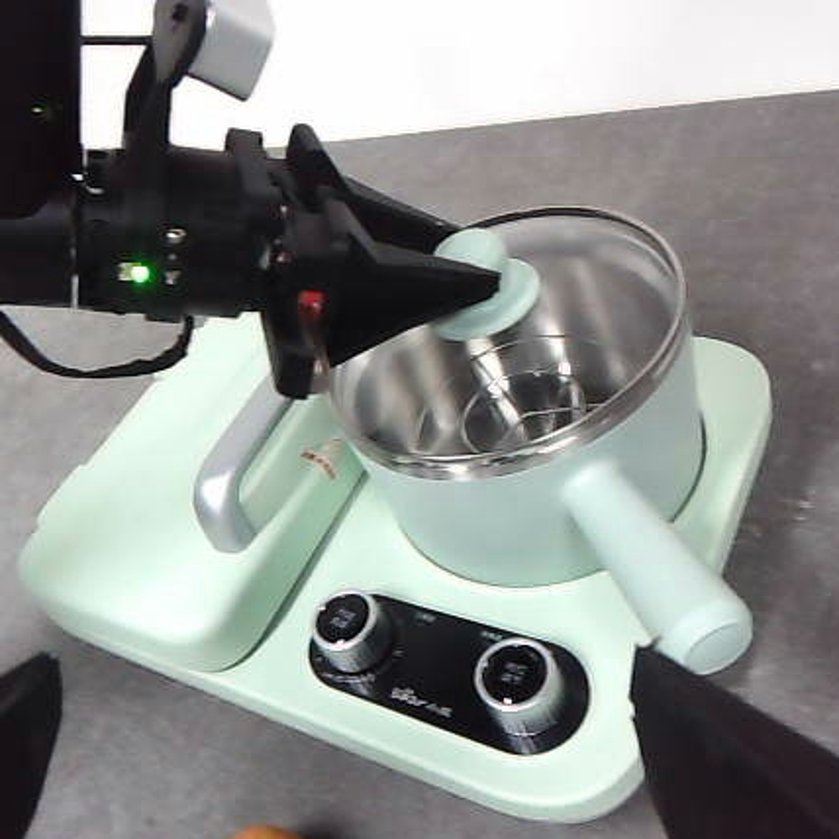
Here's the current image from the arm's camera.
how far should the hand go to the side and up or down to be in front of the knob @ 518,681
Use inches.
right 2.7, down 5.3
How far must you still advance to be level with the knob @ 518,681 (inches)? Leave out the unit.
7.6
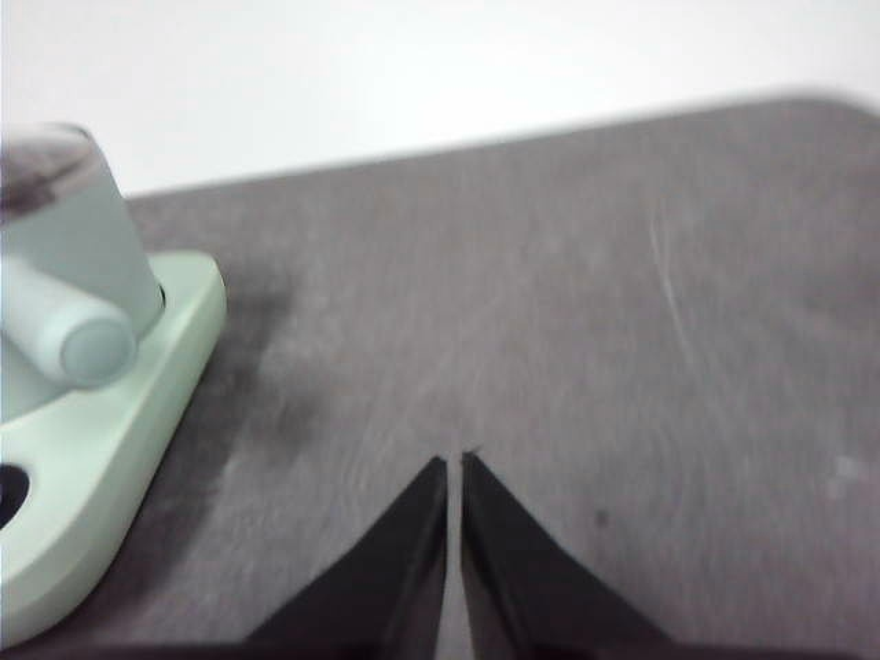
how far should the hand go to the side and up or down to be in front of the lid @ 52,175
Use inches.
left 6.7, up 1.4
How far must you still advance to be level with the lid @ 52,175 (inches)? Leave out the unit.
6.6
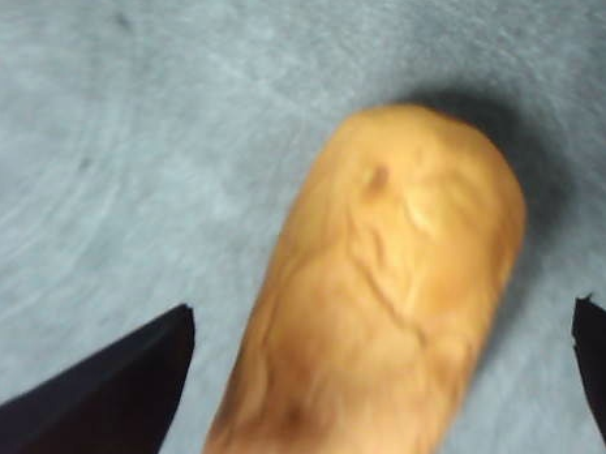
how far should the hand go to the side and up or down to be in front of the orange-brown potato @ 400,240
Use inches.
right 0.1, up 0.9
